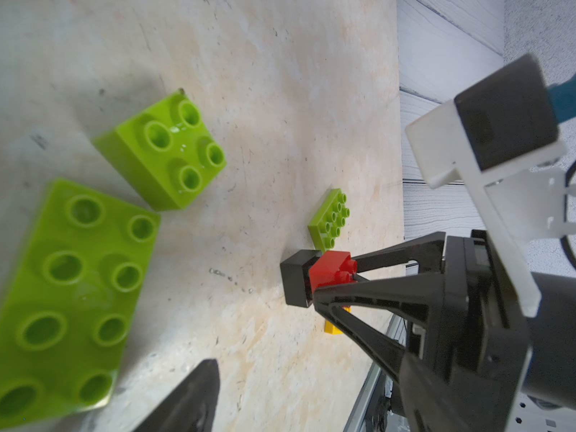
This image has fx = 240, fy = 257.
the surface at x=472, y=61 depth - 50.0 cm
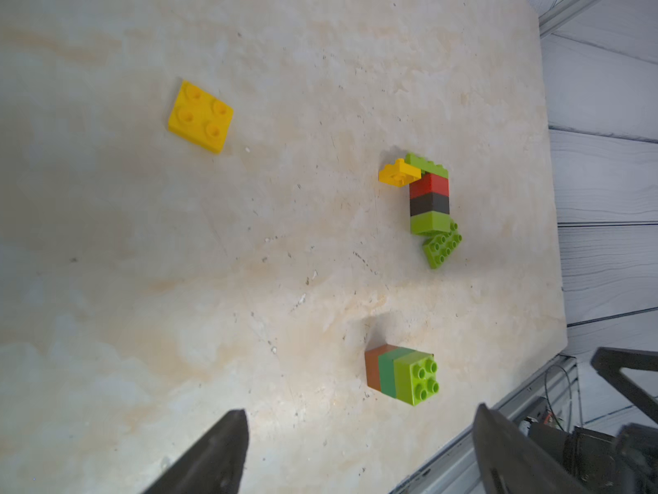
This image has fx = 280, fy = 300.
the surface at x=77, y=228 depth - 16.2 cm
